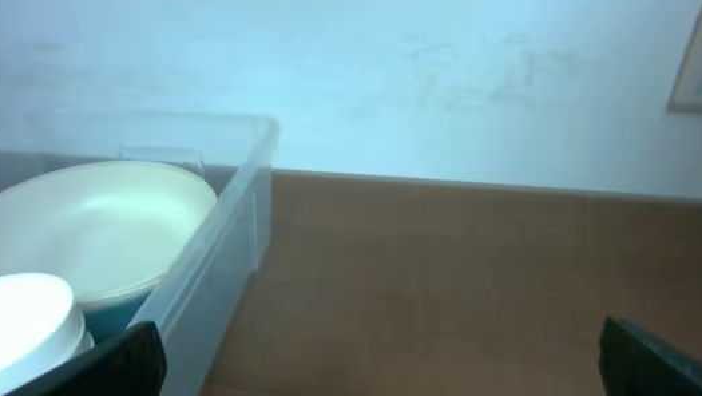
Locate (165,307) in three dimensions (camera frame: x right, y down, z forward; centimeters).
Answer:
(-9.2, 5.4, 22.1)

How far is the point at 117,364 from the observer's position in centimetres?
8.2

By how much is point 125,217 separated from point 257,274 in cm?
15.8

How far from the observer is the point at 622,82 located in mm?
565

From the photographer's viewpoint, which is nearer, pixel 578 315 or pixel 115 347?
pixel 115 347

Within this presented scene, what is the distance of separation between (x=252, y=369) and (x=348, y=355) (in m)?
0.077

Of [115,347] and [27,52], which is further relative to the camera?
[27,52]

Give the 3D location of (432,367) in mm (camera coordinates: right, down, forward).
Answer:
(66, 137, 351)

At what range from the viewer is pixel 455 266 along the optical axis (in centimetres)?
46.7

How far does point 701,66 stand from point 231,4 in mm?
629

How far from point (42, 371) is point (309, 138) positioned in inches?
19.51

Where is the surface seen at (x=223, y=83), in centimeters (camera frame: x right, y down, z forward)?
(-18.6, -16.8, 64.1)

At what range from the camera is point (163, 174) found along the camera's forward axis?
47.5 cm

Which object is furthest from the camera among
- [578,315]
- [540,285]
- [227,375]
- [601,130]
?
[601,130]

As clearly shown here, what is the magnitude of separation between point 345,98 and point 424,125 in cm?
12.2

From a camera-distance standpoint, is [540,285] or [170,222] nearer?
[540,285]

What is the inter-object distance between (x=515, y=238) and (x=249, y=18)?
1.497 feet

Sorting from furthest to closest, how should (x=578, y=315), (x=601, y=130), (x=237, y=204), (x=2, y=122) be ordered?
(x=2, y=122), (x=601, y=130), (x=578, y=315), (x=237, y=204)

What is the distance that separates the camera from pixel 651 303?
41.7 cm

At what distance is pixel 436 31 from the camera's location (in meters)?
0.570

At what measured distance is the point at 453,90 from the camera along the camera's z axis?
60.3cm

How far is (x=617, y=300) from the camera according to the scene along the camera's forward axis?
1.380ft

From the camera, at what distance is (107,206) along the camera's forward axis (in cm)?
47.6
